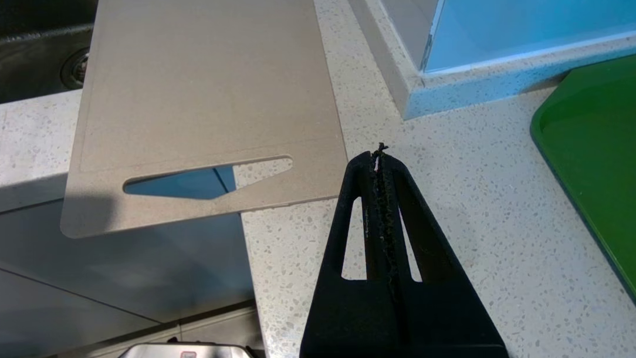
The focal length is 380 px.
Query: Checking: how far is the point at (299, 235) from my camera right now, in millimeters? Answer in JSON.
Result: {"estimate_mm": 319}
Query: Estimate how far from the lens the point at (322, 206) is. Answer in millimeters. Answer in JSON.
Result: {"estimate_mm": 331}
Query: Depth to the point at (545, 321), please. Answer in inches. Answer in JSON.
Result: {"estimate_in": 10.9}
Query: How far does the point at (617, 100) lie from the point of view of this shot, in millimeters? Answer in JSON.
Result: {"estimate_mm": 372}
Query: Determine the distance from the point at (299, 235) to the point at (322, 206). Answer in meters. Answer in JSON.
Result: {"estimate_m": 0.032}
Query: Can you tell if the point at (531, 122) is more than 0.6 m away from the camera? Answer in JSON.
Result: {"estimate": false}
